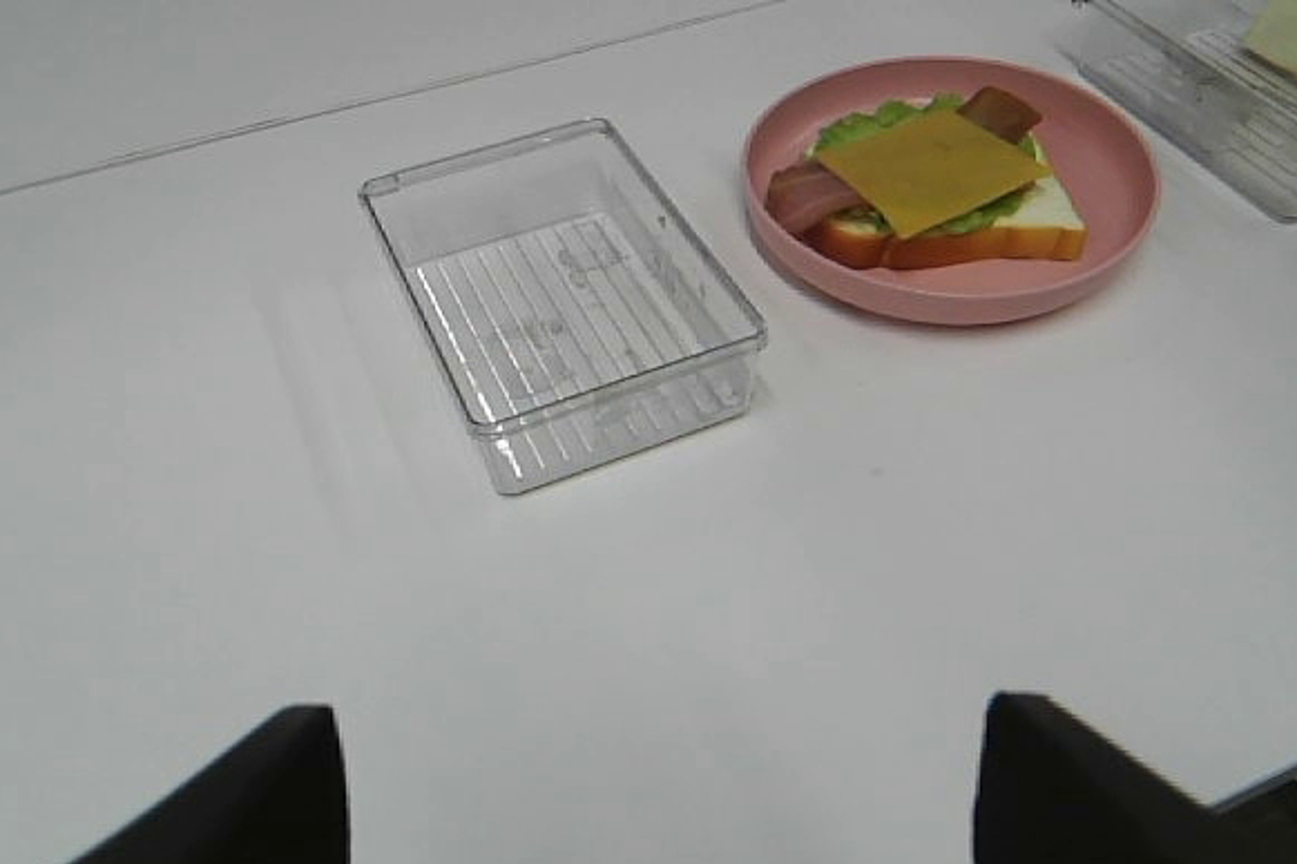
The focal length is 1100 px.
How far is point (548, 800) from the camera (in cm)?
38.2
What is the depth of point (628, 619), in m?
0.430
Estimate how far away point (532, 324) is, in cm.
54.6
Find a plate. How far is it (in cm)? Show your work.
Location: (1099, 155)
Endpoints: (746, 190), (1159, 190)
Size in the image = 1159 − 746 = 413 px
Actual size ≈ 20.3 cm
Distance = focal length × actual size ÷ size in the image = 1100 × 20.3 ÷ 413 = 54.1 cm
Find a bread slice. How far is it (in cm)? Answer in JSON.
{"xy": [1045, 228], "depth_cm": 54.3}
